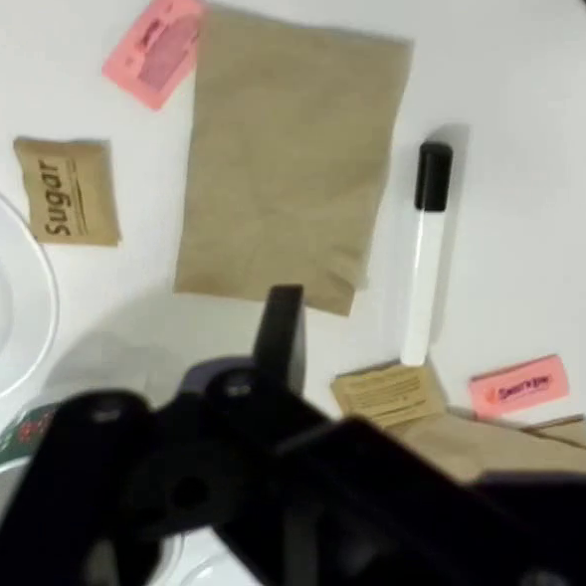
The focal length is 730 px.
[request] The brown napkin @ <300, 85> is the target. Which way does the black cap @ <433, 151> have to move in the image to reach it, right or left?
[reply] Left.
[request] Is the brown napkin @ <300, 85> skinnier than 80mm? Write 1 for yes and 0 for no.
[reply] 0
